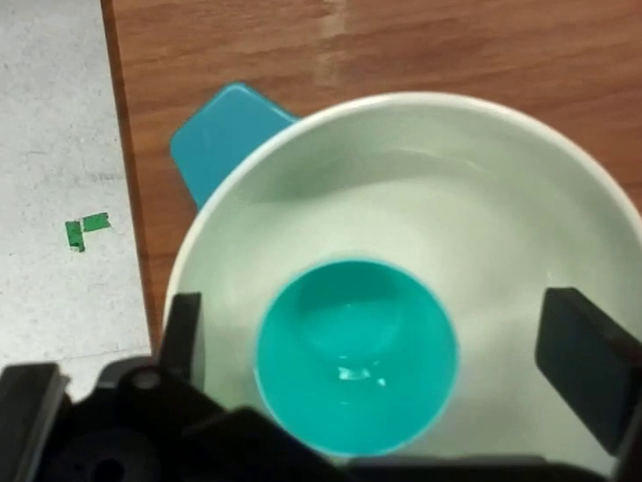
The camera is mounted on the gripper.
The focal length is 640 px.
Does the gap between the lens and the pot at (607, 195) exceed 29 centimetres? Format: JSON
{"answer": false}
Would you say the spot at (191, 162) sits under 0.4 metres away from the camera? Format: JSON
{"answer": true}
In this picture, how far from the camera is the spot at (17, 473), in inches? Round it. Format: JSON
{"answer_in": 3}
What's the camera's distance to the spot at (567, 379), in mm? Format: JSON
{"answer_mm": 157}
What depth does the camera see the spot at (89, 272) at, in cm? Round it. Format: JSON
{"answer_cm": 97}
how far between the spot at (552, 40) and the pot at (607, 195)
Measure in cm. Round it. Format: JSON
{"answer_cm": 8}
